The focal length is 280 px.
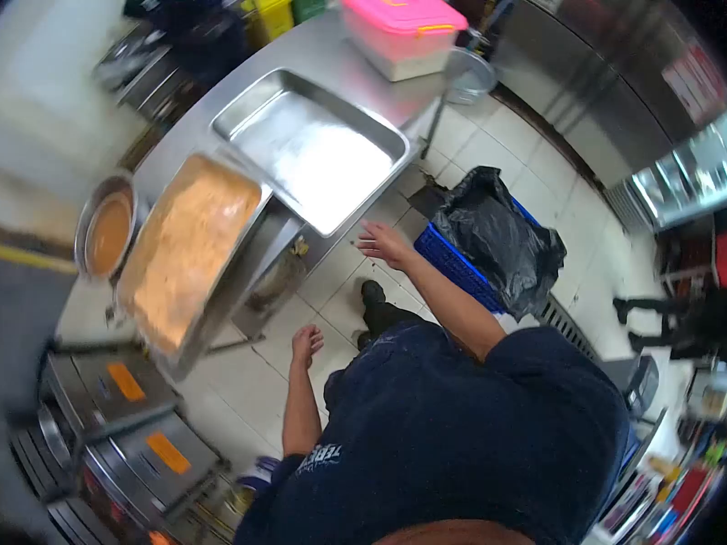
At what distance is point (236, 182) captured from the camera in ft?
2.214

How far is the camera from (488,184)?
114.6 centimetres

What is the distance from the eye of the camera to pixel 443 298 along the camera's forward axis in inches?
19.45

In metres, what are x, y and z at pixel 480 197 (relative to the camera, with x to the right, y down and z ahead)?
(0.529, -0.332, 1.154)

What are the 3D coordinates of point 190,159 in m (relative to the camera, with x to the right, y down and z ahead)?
(-0.502, -0.336, 0.660)

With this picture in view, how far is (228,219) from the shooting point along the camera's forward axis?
0.664 meters

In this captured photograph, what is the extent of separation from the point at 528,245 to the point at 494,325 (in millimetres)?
848

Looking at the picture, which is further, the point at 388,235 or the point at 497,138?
the point at 497,138

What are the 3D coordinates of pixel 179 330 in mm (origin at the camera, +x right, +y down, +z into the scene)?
(-483, 155, 615)

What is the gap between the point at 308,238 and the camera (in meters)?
1.263

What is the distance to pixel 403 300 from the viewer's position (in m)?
1.422

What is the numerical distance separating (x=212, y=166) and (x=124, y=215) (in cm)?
32.5

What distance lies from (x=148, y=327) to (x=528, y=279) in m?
1.401

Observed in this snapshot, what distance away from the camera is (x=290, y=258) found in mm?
1256

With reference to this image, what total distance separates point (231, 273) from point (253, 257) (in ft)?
0.237

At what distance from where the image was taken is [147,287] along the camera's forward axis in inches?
25.95

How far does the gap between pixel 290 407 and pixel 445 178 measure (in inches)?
56.81

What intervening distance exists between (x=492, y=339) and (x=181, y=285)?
29.52 inches

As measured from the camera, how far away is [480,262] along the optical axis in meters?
1.097
